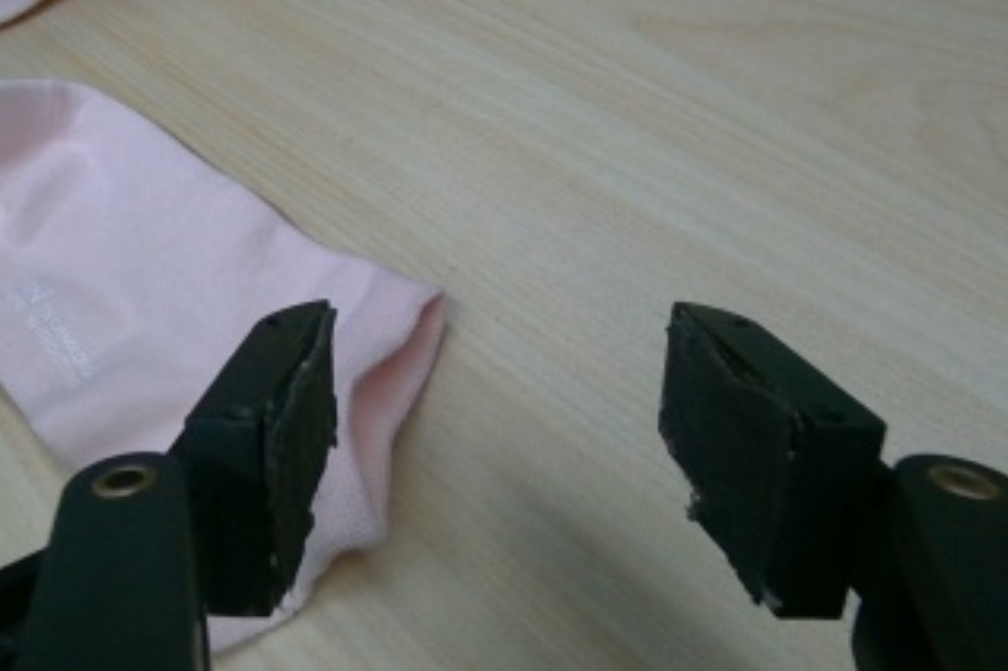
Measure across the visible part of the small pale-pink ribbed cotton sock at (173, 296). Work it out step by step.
True size ≈ 7.7 cm
Edges: (28, 418), (275, 213)
Size in the image = √((275 - 28)² + (418 - 213)²) = 321 px
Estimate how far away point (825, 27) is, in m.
0.185
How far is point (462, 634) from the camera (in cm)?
13.6
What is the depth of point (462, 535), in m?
0.144
